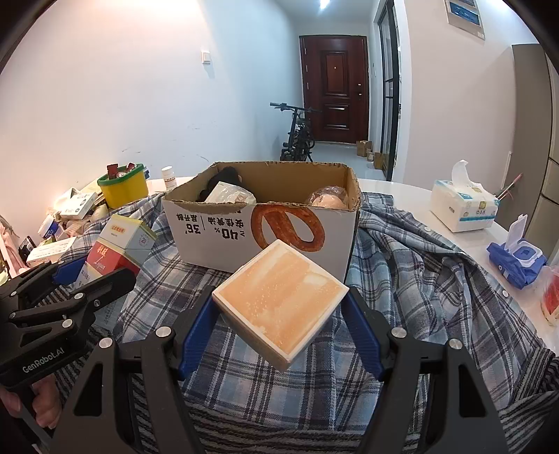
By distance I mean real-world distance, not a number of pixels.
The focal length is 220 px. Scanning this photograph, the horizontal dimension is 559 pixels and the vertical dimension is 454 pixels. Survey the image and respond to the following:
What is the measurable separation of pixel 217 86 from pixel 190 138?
18.34 inches

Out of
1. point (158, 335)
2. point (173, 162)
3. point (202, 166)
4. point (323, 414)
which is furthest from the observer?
point (202, 166)

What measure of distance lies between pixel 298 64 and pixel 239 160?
2.64 metres

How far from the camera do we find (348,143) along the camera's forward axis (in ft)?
11.87

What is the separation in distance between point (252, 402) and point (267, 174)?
276 mm

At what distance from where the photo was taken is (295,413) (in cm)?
12.1

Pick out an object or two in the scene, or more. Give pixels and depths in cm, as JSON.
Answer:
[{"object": "plaid shirt", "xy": [412, 279], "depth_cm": 18.8}, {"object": "tissue pack", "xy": [461, 206], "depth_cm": 25.2}, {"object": "orange-topped small box", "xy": [281, 302], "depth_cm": 9.7}]

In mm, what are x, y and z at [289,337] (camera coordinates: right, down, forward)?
(5, 45, 86)

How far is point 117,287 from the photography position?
11.2 cm

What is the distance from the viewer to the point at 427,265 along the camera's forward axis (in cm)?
22.2

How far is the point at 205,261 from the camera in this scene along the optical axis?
0.25 metres

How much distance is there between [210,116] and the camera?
3.873 feet

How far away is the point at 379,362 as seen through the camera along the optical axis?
63 mm

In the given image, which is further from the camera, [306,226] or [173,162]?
[173,162]

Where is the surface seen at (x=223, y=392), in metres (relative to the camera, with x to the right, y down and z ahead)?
(-0.045, 0.132, 0.138)

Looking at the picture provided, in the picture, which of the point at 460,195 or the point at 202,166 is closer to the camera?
the point at 460,195

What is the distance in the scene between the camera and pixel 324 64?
288.7 cm

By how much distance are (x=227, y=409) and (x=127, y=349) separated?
114 mm
